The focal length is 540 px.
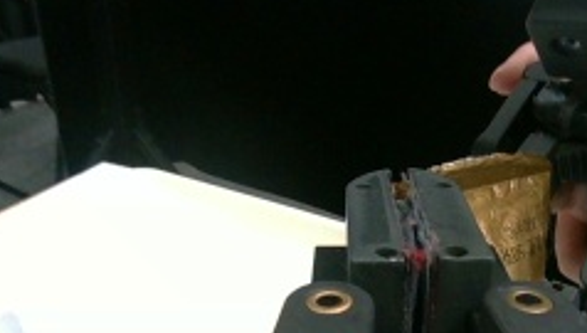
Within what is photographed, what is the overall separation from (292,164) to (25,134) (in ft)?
4.887

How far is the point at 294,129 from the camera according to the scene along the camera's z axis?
3.585 feet

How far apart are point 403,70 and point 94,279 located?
665mm

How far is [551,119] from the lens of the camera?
0.181 m

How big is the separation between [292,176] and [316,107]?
185 millimetres

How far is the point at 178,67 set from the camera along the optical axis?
4.038 feet

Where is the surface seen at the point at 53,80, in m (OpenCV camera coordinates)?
(-0.617, -0.221, 1.471)

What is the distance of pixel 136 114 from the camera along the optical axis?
1402 mm

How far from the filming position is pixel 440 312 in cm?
7.5

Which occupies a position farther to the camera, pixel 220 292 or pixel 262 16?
pixel 262 16

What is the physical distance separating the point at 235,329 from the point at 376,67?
67.9cm

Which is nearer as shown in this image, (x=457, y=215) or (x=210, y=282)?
(x=457, y=215)

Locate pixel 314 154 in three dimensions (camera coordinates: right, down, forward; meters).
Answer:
(0.045, -0.024, 1.086)

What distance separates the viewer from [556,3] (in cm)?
16.3

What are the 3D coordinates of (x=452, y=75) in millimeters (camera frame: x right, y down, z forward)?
(257, -147, 850)

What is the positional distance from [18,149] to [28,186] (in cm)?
31.3

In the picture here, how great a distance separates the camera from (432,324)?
3.01 inches

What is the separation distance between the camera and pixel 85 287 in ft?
1.176

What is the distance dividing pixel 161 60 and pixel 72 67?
351 mm

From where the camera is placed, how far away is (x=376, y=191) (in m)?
0.098

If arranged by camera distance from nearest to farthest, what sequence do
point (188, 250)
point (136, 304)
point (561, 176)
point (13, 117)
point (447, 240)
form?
point (447, 240), point (561, 176), point (136, 304), point (188, 250), point (13, 117)

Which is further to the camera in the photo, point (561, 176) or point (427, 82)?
point (427, 82)

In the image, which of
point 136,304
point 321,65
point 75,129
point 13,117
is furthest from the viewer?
point 13,117
